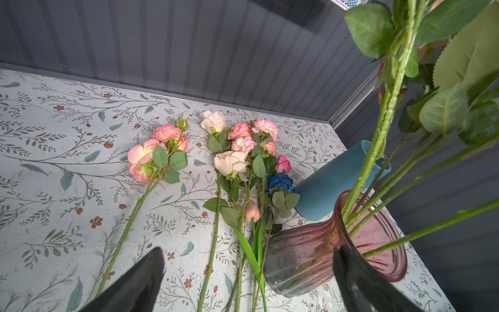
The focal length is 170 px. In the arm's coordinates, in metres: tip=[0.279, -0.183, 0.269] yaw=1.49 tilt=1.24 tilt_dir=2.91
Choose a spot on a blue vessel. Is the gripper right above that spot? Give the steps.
Blue vessel: at (332, 184)
Spot straight below the gripper: (185, 301)
Gap right in the image ≈ 0.239 m
Gap up in the image ≈ 0.178 m
Image right, in the arm's axes = (cos(yaw), sin(yaw)) = (cos(1.49), sin(1.49)) = (0.081, 0.997)
Image up, in the arm's axes = (-sin(yaw), cos(yaw)) = (-0.997, 0.081)
Move = gap right * image right + gap up * image up = 0.239 * (0.081, 0.997) + 0.178 * (-0.997, 0.081) = (-0.158, 0.253) m
Target = tip + move = (0.279, -0.183) + (-0.158, 0.253) = (0.121, 0.070) m
Length of the move = sqrt((-0.158)^2 + 0.253^2) = 0.298 m
Lined up (within 0.02 m)? 0.298 >= 0.02, so no
